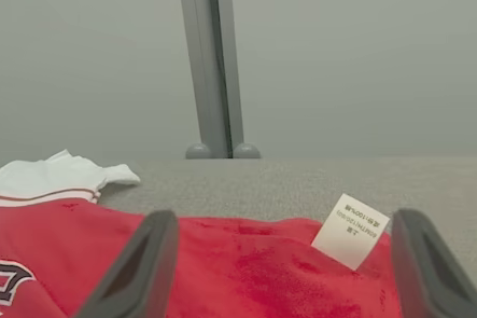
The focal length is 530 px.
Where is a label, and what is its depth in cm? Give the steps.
Position in the image: (348, 234)
Edge pixels: (334, 259), (367, 205)
Size in the image = sqrt((367 - 334)^2 + (259 - 205)^2) = 63 px
True size: about 3.0 cm
Depth = focal length * true size / size in the image = 530 * 3.0 / 63 = 25.2 cm
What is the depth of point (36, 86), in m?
0.76
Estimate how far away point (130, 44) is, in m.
0.73
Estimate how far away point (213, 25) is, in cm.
72.2
